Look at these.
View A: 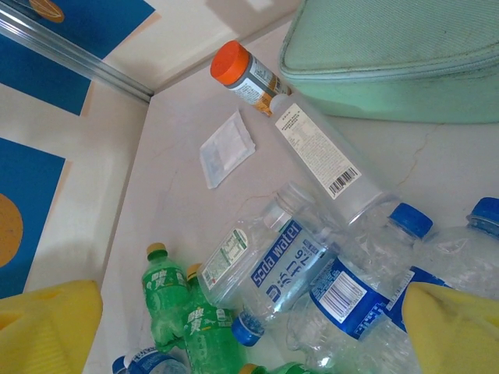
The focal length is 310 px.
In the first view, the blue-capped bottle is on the right.
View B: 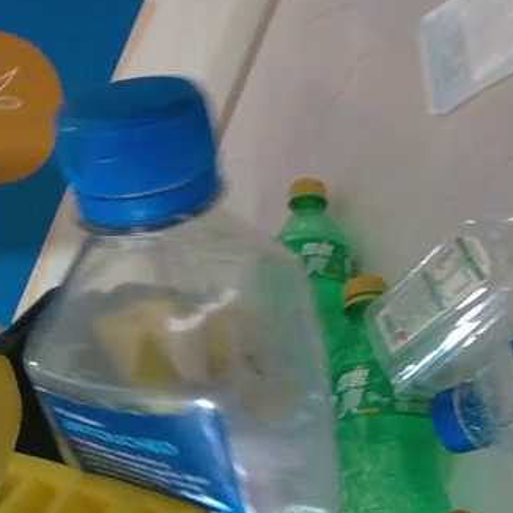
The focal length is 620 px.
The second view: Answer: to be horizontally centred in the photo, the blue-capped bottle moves right.
